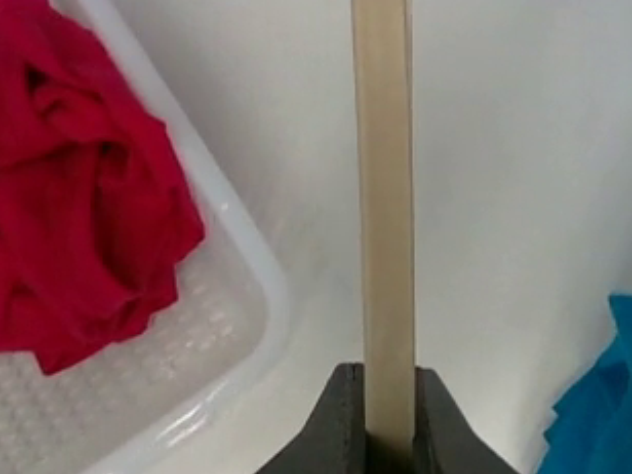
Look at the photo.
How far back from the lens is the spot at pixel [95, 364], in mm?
Around 485 millimetres.

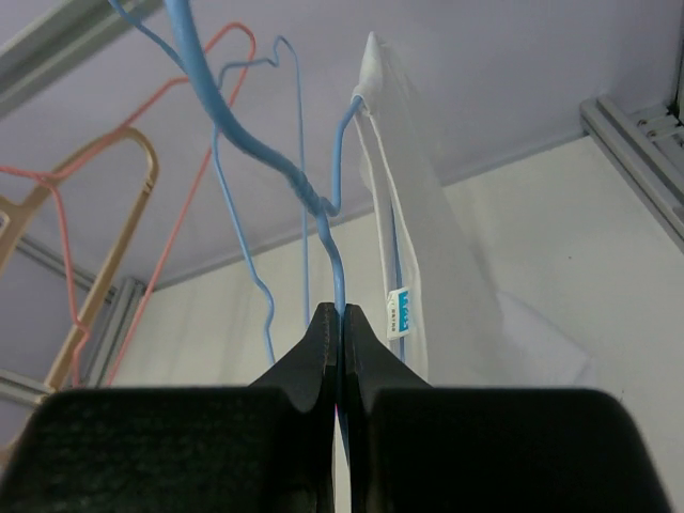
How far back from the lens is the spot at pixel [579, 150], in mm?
Around 649 millimetres.

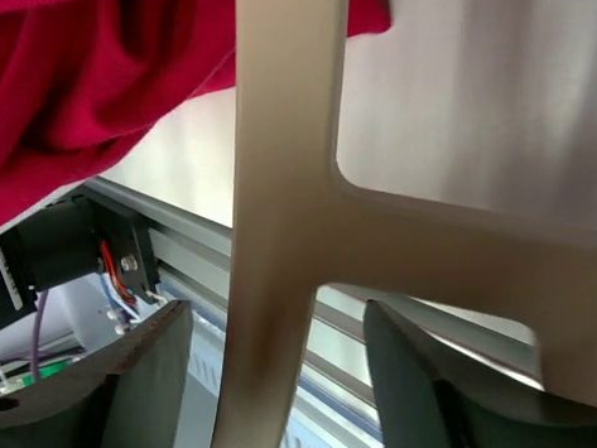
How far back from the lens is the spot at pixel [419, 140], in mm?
Around 145 millimetres.

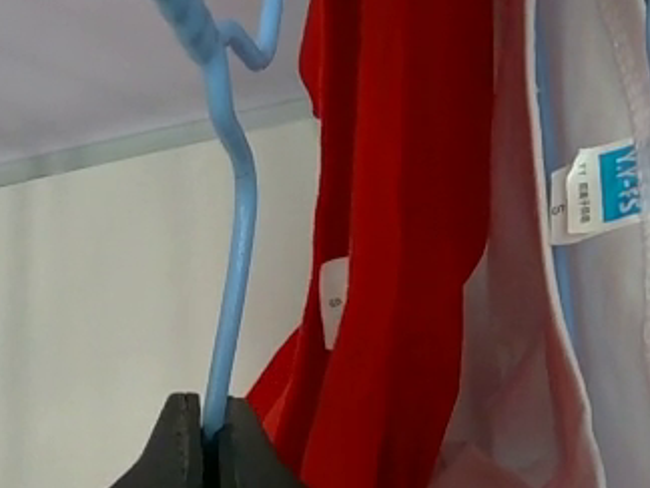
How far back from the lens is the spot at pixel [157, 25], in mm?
Around 559 millimetres.

